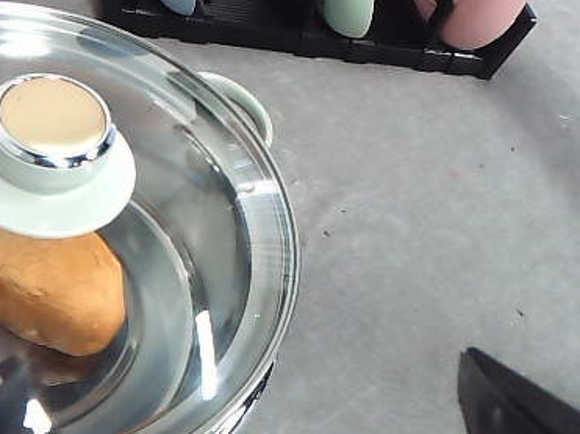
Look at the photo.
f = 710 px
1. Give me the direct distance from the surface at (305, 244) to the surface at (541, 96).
roughly 38.8 centimeters
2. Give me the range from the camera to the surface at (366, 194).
roughly 58.8 centimeters
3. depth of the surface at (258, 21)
roughly 64.9 centimeters
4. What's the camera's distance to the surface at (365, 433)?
roughly 46.0 centimeters
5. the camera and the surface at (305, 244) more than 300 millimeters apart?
yep
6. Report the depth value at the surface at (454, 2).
roughly 66.6 centimeters
